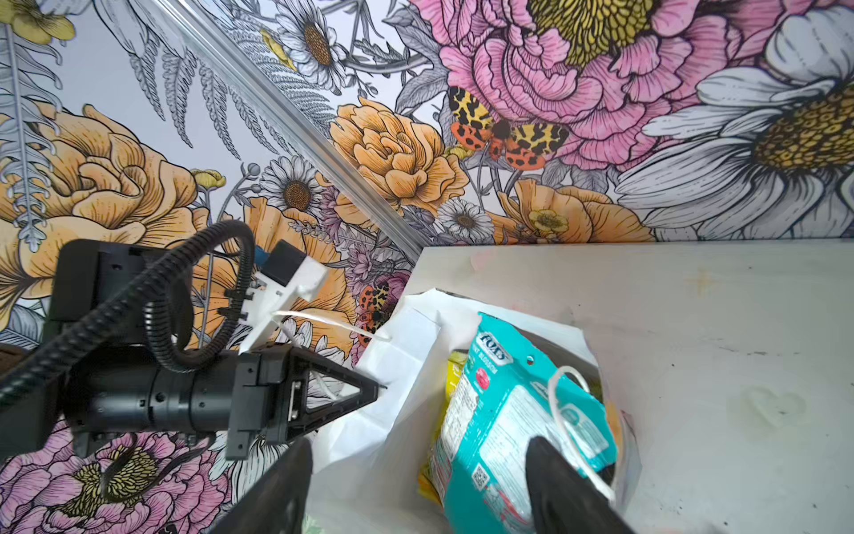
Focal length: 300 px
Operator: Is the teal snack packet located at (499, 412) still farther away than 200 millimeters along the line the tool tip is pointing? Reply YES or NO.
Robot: NO
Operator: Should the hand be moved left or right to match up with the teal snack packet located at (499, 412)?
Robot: Right
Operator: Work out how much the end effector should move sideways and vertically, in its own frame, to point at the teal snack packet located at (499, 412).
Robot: Right 61 millimeters / down 102 millimeters
